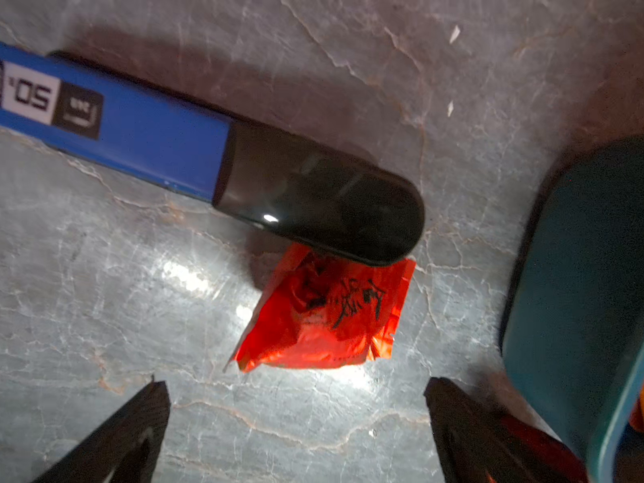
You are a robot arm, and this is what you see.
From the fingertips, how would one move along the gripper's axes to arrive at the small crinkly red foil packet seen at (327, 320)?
Should be 10 mm to the right, 19 mm up and 13 mm forward.

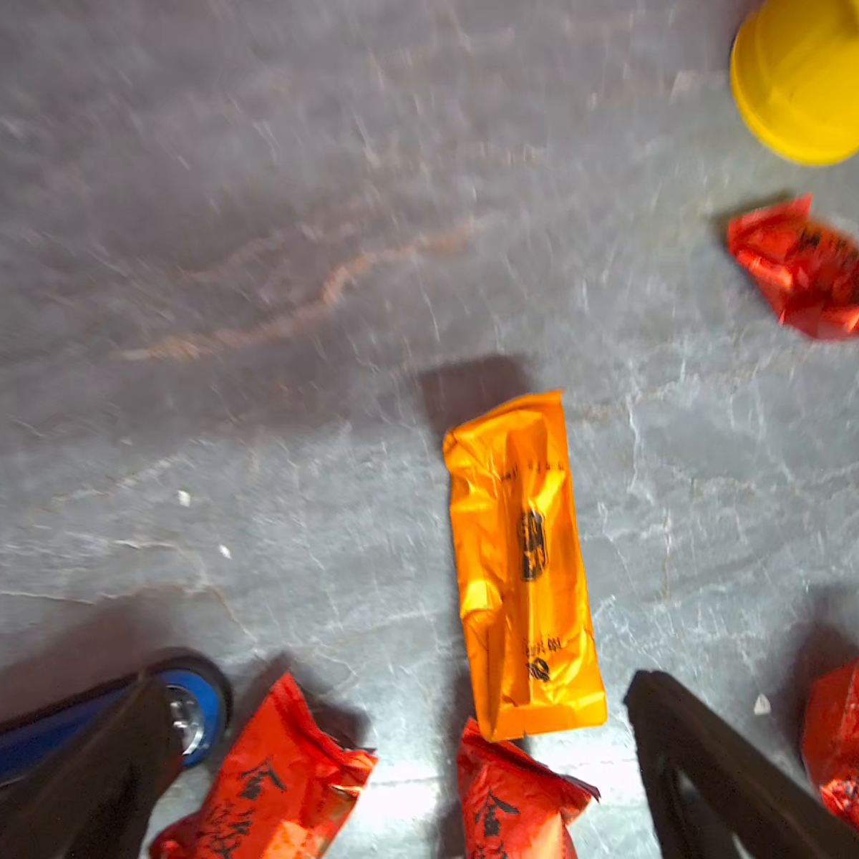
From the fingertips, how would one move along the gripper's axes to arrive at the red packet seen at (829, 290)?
Should be 197 mm to the right, 40 mm up and 162 mm forward.

